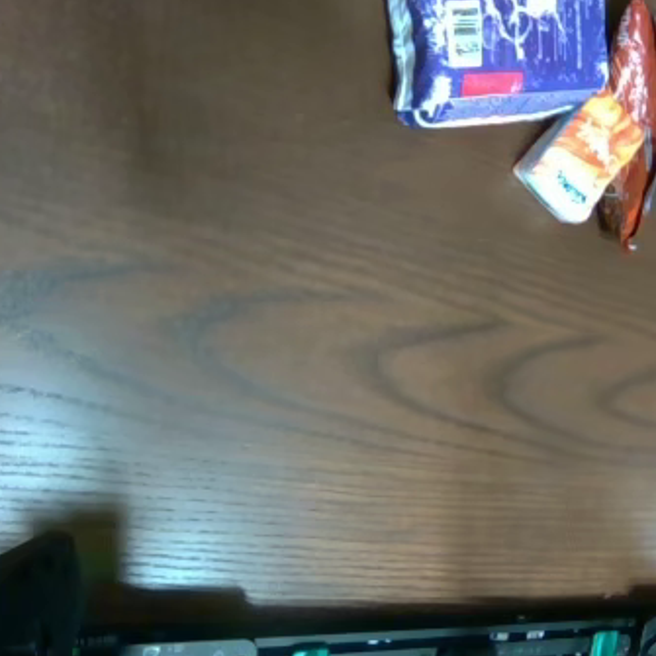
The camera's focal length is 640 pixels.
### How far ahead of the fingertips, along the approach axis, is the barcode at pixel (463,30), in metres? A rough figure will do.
Roughly 0.31 m.

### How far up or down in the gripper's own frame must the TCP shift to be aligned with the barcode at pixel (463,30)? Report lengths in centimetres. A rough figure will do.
7 cm up.

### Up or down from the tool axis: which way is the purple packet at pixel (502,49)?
Up.

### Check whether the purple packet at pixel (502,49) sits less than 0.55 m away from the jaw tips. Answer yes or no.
Yes.

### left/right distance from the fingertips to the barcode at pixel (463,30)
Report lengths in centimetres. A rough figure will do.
4 cm right.

